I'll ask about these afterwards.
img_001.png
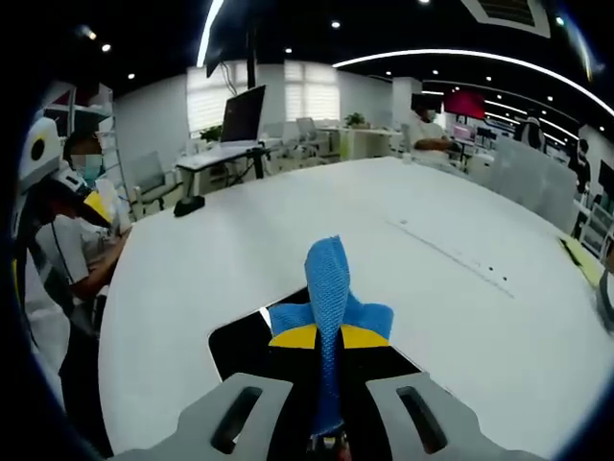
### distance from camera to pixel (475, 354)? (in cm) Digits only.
14

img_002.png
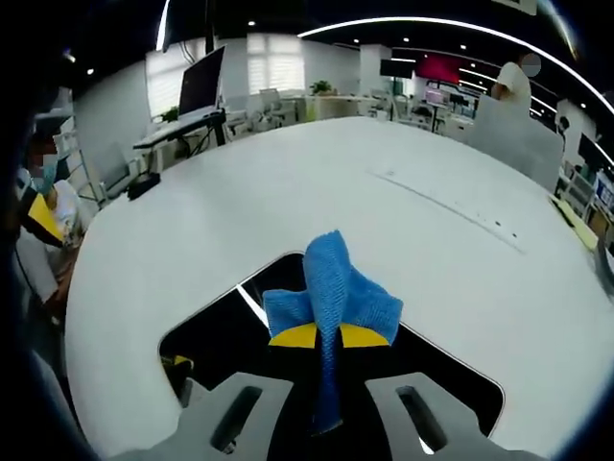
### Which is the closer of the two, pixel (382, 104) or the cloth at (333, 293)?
cloth at (333, 293)

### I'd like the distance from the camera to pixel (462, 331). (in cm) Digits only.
12

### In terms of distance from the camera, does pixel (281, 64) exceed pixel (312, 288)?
yes

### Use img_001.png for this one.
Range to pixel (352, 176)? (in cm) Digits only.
66

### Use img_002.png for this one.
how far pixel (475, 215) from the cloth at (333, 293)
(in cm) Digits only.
26

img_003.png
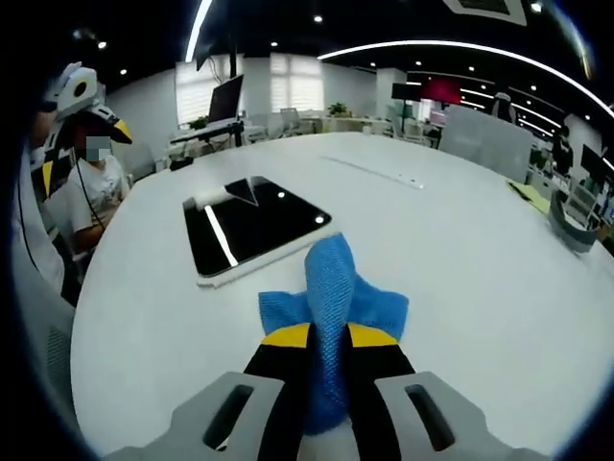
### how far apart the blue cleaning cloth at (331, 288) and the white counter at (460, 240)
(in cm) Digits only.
19

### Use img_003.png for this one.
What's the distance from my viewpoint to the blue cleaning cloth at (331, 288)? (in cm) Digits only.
12

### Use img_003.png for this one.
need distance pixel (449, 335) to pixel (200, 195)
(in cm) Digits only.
40

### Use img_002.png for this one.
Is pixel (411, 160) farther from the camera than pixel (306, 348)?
yes

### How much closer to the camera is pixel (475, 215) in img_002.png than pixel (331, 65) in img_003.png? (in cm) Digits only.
407

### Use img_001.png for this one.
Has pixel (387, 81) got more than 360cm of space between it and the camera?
yes

